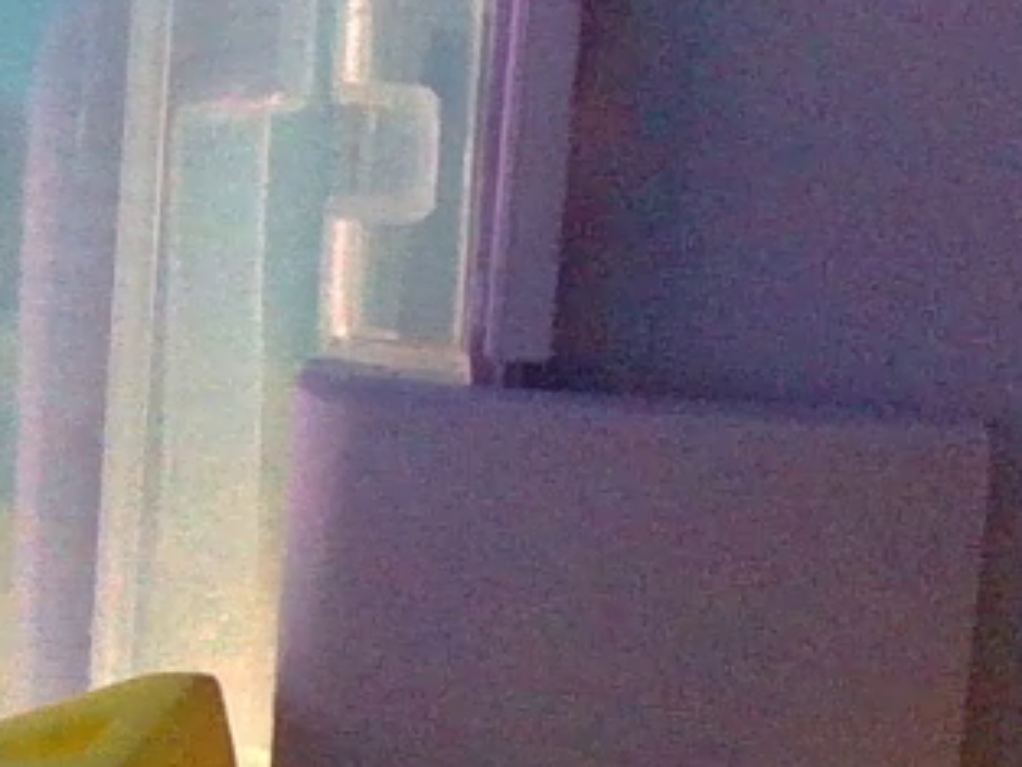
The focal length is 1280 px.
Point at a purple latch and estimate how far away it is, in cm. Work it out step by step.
Position in the image: (622, 706)
Endpoints: (280, 696), (961, 739)
Span in pixels = √((961 − 280)² + (739 − 696)²) = 682 px
True span ≈ 4.6 cm
Distance = focal length × true span ÷ span in pixels = 1280 × 4.6 ÷ 682 = 8.6 cm
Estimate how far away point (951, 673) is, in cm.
8.5
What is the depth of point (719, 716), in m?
0.085
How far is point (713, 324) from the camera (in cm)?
9.1
